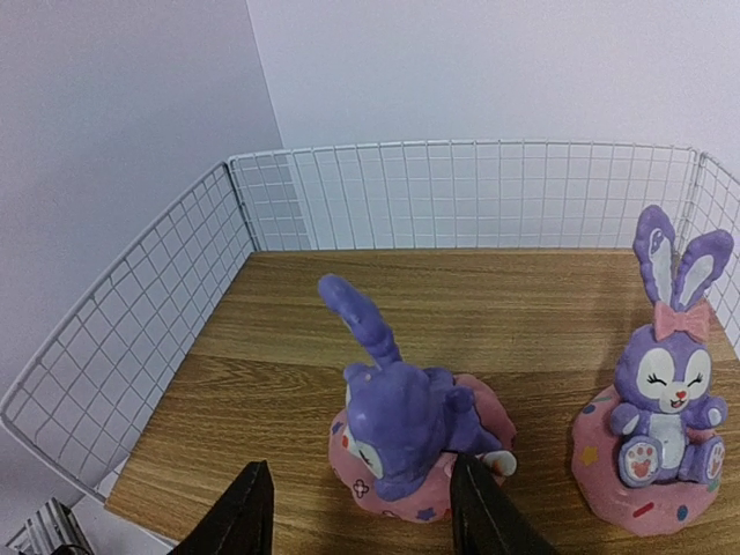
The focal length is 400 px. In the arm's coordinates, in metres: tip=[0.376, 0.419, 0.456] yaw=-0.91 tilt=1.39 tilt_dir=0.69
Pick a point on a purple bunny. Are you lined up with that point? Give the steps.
Purple bunny: at (664, 367)
Where the gripper would land if lowered straight down: (373, 512)
Offset right in the picture ≈ 0.096 m
Offset up in the picture ≈ 0.016 m
Picture right, in the arm's axes = (cos(yaw), sin(yaw)) = (cos(-0.91), sin(-0.91)) = (0.614, -0.790)
Picture up, in the arm's axes = (-sin(yaw), cos(yaw)) = (0.790, 0.614)
Move = offset right × picture right + offset up × picture up = 0.096 × (0.614, -0.790) + 0.016 × (0.790, 0.614) = (0.072, -0.066) m
New position = tip + move = (0.376, 0.419) + (0.072, -0.066) = (0.448, 0.353) m
Length of the move = √(0.072² + (-0.066)²) = 0.098 m
Lined up (within 0.02 m)? 0.098 ≥ 0.02, so no
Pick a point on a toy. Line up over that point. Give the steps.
Toy: at (649, 453)
Where the gripper would land if lowered straight down: (373, 512)
Offset right in the picture ≈ 0.085 m
Offset up in the picture ≈ -0.005 m (measured parallel to the ground, though from here the point appears above the landing spot)
Picture right, in the arm's axes = (cos(yaw), sin(yaw)) = (cos(-0.91), sin(-0.91)) = (0.614, -0.790)
Picture up, in the arm's axes = (-sin(yaw), cos(yaw)) = (0.790, 0.614)
Move = offset right × picture right + offset up × picture up = 0.085 × (0.614, -0.790) + (-0.005) × (0.790, 0.614) = (0.048, -0.070) m
New position = tip + move = (0.376, 0.419) + (0.048, -0.070) = (0.424, 0.349) m
Length of the move = √(0.048² + (-0.070)²) = 0.085 m
Already lined up (within 0.02 m)? 0.085 ≥ 0.02, so no
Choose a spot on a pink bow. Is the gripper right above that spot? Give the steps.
Pink bow: at (692, 320)
Where the gripper would land if lowered straight down: (373, 512)
Offset right in the picture ≈ 0.108 m
Offset up in the picture ≈ 0.024 m
Picture right, in the arm's axes = (cos(yaw), sin(yaw)) = (cos(-0.91), sin(-0.91)) = (0.614, -0.790)
Picture up, in the arm's axes = (-sin(yaw), cos(yaw)) = (0.790, 0.614)
Move = offset right × picture right + offset up × picture up = 0.108 × (0.614, -0.790) + 0.024 × (0.790, 0.614) = (0.085, -0.071) m
New position = tip + move = (0.376, 0.419) + (0.085, -0.071) = (0.461, 0.348) m
Length of the move = √(0.085² + (-0.071)²) = 0.111 m
Lined up (within 0.02 m)? 0.111 ≥ 0.02, so no
